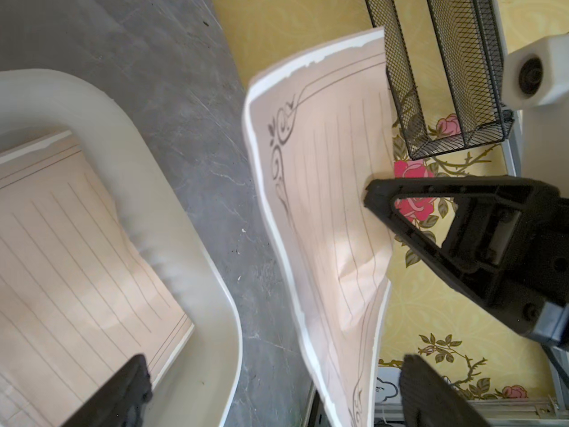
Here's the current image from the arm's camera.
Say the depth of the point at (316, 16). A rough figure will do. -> 547 mm
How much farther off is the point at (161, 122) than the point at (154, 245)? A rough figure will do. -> 86 mm
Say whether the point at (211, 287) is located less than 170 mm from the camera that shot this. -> no
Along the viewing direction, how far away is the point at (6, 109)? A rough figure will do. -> 151 mm
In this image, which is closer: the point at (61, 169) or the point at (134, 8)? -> the point at (61, 169)
